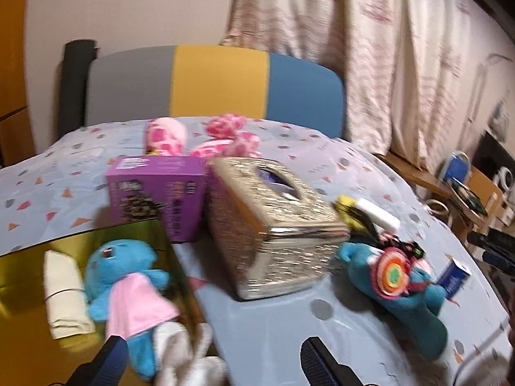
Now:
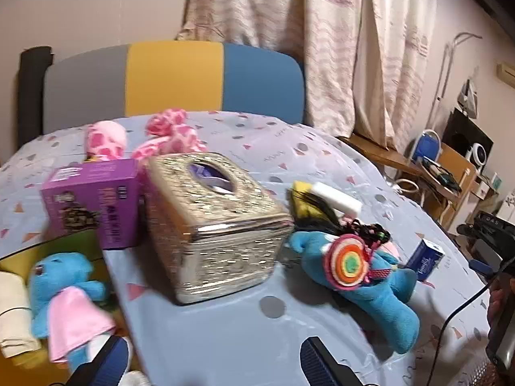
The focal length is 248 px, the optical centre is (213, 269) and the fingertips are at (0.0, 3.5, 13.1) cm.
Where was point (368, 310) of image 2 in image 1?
[404, 320]
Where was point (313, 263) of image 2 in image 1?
[360, 272]
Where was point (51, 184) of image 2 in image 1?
[117, 171]
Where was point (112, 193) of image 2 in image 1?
[181, 187]
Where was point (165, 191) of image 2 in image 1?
[238, 191]
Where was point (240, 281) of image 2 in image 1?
[295, 283]
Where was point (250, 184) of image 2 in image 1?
[312, 194]
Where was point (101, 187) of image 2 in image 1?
[171, 180]
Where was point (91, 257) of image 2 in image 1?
[155, 246]
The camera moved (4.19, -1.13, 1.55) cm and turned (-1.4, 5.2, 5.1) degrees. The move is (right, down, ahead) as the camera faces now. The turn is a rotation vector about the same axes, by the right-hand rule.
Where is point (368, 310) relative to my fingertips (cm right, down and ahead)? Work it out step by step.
Same point in image 1: (404, 320)
Lens distortion: too large to triangulate
Depth by eye ≈ 25.7 cm
Right of the camera ≈ 18.9 cm
Down from the camera ≈ 4.9 cm
Offset = (right, down, depth) - fingertips = (18.9, 4.9, 25.7) - (0.0, 3.5, 13.1) = (18.9, 1.4, 12.6) cm
Between the fingers? no
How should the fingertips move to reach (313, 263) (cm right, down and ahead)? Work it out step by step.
Same point in image 1: (360, 272)
Lens distortion: too large to triangulate
Depth by eye ≈ 27.6 cm
Right of the camera ≈ 11.9 cm
Down from the camera ≈ -0.8 cm
Offset = (right, down, depth) - fingertips = (11.9, -0.8, 27.6) - (0.0, 3.5, 13.1) = (11.9, -4.3, 14.5) cm
Between the fingers? no
